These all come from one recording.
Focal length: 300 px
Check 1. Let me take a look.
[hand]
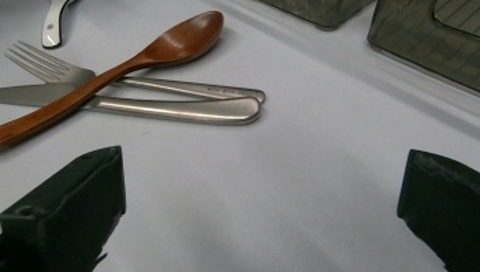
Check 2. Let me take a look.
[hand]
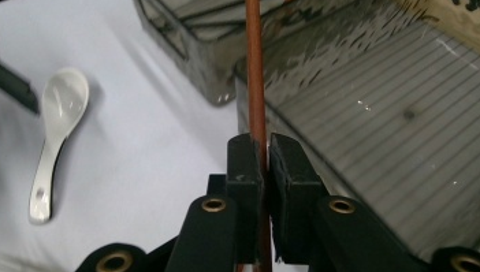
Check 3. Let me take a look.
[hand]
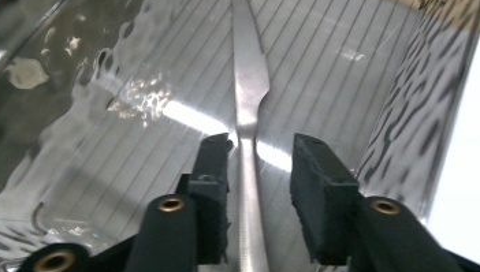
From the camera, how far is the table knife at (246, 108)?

Roughly 18.4 centimetres.

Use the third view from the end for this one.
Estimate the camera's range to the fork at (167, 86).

Roughly 20.0 centimetres.

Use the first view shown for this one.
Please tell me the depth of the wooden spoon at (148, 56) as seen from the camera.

Roughly 20.9 centimetres.

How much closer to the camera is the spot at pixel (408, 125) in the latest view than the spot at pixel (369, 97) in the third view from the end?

4.5 centimetres.

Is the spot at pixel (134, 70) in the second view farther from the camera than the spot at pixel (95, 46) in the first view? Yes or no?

Yes.

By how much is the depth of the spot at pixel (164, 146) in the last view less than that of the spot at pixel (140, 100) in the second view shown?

9.9 centimetres.

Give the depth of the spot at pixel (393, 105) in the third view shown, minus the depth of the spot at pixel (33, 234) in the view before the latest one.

-3.9 centimetres.

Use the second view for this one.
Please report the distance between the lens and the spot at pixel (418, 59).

Roughly 29.0 centimetres.

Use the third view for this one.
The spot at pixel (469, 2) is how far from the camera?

Roughly 13.1 centimetres.

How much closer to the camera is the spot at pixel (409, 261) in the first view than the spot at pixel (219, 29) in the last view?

8.1 centimetres.

